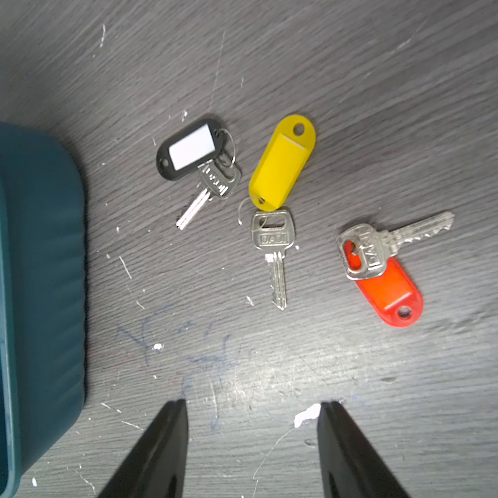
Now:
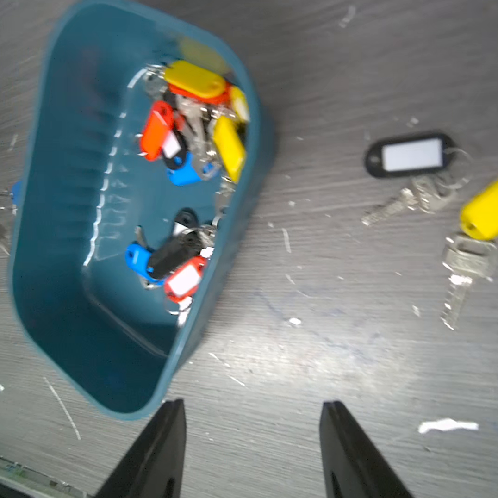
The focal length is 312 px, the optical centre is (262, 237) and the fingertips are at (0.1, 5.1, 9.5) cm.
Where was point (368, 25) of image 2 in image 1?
[120, 37]
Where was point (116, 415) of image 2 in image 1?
out of view
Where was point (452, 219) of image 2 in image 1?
[246, 199]
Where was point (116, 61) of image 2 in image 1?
out of view
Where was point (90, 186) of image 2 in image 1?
out of view
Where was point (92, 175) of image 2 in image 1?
out of view
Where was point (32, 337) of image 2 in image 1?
out of view
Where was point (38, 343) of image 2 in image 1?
out of view
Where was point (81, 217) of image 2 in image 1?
out of view
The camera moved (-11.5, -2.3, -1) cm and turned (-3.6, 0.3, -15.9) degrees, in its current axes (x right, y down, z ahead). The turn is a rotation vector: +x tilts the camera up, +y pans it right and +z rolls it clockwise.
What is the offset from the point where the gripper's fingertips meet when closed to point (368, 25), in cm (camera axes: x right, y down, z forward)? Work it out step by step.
Same point in image 1: (120, 37)
Lens distortion: small
Without the rotation = (120, 37) rotated by (3.6, -0.3, 15.9) degrees = (177, -26)
Parallax in x = 177 - 368 = -191 px
Pixels from centre = 177 - 262 = -85 px
Depth = (focal length · move right - pixels from centre · move ahead) / parallax = (312 · (-11.5) - (-85) · (-1)) / (-191) = (-3588 - 85) / (-191) = -3673 / (-191) = 19.2 cm
Right of the camera ≈ 6.6 cm
Down from the camera ≈ -12.1 cm
Offset = (right, down, depth) - fingertips = (6.6, -12.1, 19.2) - (0.1, 5.1, 9.5) = (6.5, -17.2, 9.7) cm
If I closed now, would that point be between the fingertips? no
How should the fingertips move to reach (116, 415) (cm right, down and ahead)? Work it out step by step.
Same point in image 1: out of view, so can't triangulate
Depth by eye ≈ 22.6 cm
Right of the camera ≈ -10.5 cm
Down from the camera ≈ 12.1 cm
Offset = (right, down, depth) - fingertips = (-10.5, 12.1, 22.6) - (0.1, 5.1, 9.5) = (-10.6, 7.0, 13.1) cm
If I closed now, would that point be between the fingertips? no
